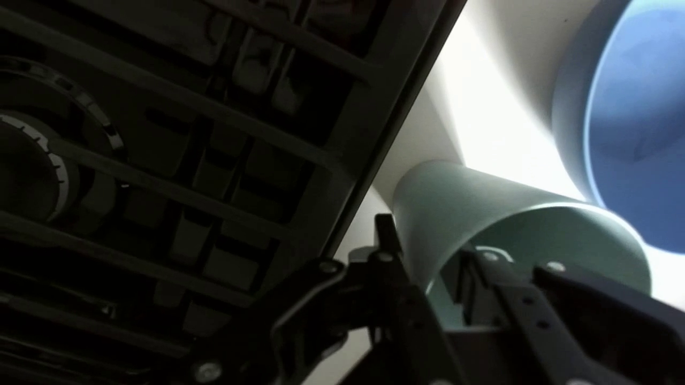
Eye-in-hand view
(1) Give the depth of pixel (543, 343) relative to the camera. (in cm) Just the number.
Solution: 8.1
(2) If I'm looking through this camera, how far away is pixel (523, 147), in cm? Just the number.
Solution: 25.5
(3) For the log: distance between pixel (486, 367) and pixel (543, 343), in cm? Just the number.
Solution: 1.3
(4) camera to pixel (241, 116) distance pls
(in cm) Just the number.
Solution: 19.9
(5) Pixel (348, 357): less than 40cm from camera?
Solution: yep
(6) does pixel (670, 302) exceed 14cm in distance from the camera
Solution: yep
